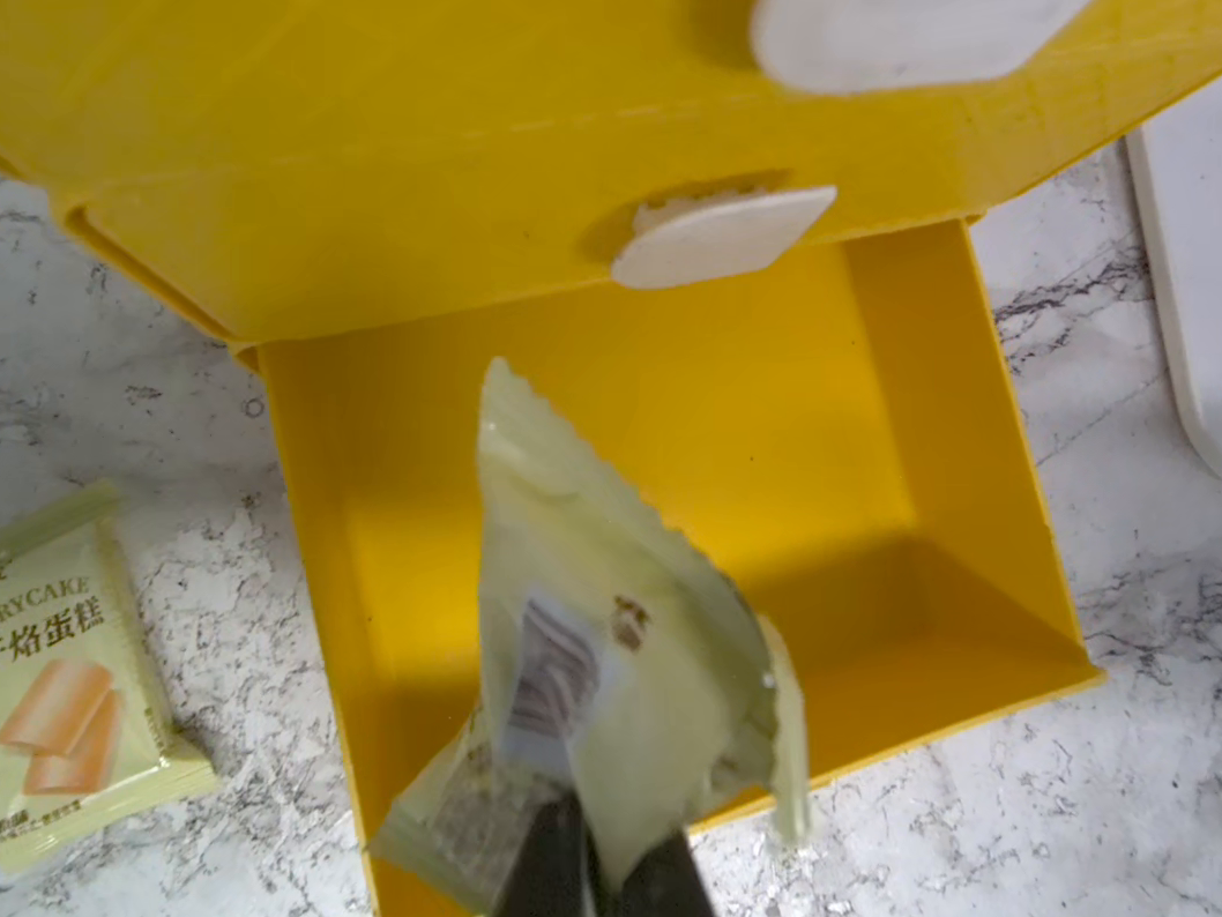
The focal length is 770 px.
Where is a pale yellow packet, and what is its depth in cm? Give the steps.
Position in the image: (83, 755)
Edge pixels: (4, 528), (107, 824)
Size in pixels = sqrt((107 - 4)^2 + (824 - 528)^2) = 313 px
Physical size: about 7.6 cm
Distance from the camera = focal length * physical size / size in pixels = 770 * 7.6 / 313 = 18.7 cm
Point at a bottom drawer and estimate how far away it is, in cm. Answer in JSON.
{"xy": [799, 404], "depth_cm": 25.5}
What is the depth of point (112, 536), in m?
0.213
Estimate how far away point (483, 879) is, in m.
0.088
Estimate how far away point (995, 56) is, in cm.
8.2
